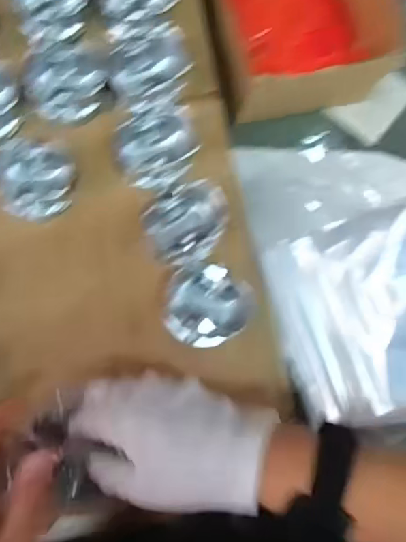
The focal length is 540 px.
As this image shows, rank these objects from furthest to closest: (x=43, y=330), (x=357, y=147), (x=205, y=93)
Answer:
1. (x=357, y=147)
2. (x=205, y=93)
3. (x=43, y=330)

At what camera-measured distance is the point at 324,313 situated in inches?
21.75

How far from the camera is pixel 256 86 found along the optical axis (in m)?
0.512

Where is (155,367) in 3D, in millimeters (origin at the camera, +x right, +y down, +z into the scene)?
(-43, 87, 478)

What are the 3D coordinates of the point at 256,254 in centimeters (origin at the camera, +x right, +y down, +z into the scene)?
(5.0, -1.5, 54.8)

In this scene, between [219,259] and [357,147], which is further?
[357,147]

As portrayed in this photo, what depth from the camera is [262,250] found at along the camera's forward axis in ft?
1.808

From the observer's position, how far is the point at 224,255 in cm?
53.6

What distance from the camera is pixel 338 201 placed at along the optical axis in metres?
0.586

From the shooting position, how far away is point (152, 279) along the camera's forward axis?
48.3 cm

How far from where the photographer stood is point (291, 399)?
527 millimetres

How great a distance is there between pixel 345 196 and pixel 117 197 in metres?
0.245

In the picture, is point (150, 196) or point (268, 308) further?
point (268, 308)

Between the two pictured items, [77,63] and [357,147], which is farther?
[357,147]

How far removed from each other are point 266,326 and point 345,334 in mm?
79

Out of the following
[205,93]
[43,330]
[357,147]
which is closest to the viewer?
[43,330]

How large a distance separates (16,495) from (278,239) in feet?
1.145

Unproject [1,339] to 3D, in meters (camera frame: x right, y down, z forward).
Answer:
(-0.173, 0.060, 0.444)

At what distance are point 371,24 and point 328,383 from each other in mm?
374

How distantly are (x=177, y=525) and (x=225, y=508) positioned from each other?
0.574ft

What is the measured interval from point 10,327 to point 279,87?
326 mm

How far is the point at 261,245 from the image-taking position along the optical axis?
552mm

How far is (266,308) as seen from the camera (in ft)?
1.767
